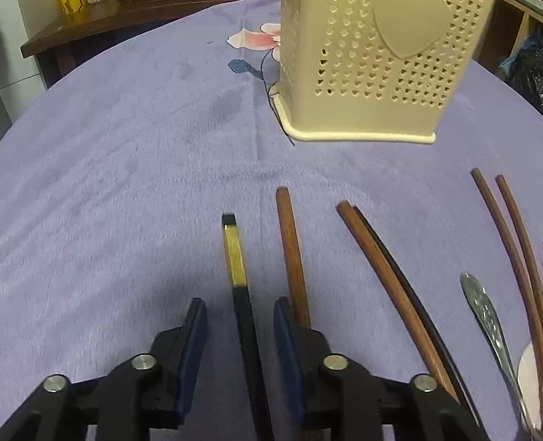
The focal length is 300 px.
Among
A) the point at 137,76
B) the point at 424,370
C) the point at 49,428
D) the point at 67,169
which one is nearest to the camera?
the point at 49,428

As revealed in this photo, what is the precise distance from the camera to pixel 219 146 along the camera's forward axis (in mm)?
190

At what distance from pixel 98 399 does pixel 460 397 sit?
0.490 ft

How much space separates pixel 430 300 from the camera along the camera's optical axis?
0.137 meters

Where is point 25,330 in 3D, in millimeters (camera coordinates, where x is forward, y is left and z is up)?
(103, 120, -54)

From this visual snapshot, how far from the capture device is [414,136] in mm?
216

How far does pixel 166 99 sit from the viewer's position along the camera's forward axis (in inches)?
8.80

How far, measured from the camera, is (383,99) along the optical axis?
0.607ft

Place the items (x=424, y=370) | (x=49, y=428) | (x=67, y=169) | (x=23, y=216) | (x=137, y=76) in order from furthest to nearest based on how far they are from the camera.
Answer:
(x=137, y=76), (x=67, y=169), (x=23, y=216), (x=424, y=370), (x=49, y=428)

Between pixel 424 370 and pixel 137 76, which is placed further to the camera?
pixel 137 76

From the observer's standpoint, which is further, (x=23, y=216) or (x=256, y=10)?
(x=256, y=10)

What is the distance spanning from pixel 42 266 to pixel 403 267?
0.194 m

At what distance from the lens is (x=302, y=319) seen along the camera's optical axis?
0.407 feet

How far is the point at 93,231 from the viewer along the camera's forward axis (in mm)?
143

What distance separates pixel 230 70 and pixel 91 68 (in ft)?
0.564

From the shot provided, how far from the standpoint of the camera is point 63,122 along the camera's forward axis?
0.204 metres

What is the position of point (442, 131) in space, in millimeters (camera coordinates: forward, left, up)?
(237, -160, 82)

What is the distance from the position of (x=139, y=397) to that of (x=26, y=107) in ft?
3.197

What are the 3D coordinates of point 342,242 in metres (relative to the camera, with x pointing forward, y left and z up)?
(0.154, -0.037, -0.011)

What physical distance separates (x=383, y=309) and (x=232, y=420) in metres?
0.084

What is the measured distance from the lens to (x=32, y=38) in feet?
1.573

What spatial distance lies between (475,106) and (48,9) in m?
1.051

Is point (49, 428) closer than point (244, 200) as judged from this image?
Yes
